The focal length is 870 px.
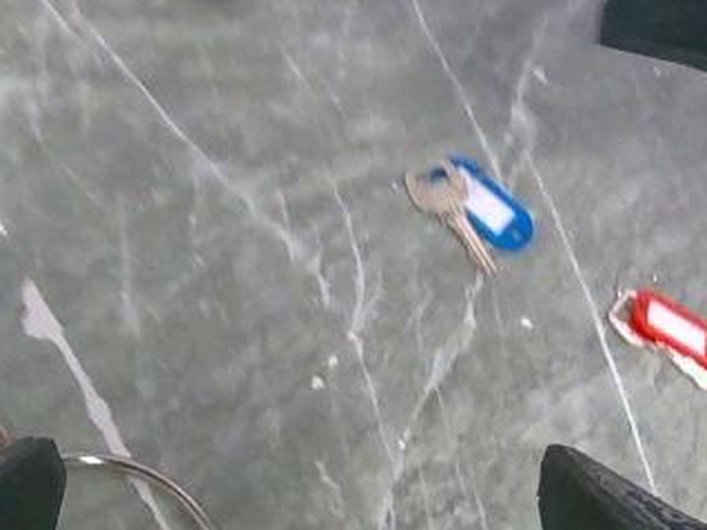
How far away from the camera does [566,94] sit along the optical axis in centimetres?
42.2

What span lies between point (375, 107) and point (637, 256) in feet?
0.424

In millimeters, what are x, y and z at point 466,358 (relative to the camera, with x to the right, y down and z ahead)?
(42, 35, 319)

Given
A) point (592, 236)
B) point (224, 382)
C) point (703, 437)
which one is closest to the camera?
point (224, 382)

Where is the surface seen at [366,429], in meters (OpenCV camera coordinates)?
(0.004, 0.055, 0.289)

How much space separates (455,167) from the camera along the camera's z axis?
1.211 feet

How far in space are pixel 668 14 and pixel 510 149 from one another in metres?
0.149

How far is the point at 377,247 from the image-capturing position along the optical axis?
332mm

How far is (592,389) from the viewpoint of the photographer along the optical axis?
332 mm

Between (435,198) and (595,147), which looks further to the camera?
(595,147)

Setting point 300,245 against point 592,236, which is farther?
point 592,236

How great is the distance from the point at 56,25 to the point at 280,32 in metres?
0.091

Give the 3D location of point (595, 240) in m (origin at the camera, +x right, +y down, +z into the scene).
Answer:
(0.103, -0.010, 0.376)

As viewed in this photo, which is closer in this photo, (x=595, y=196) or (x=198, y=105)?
(x=198, y=105)

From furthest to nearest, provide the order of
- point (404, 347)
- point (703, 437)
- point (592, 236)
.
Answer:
point (592, 236)
point (703, 437)
point (404, 347)

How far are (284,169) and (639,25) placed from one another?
141 mm

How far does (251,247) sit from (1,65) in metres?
0.111

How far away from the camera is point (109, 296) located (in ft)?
0.926

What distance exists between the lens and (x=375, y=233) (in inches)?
13.21

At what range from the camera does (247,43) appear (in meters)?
0.365

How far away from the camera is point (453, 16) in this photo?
42.3cm

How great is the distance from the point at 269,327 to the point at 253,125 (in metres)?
0.089

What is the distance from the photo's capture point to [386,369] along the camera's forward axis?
304mm
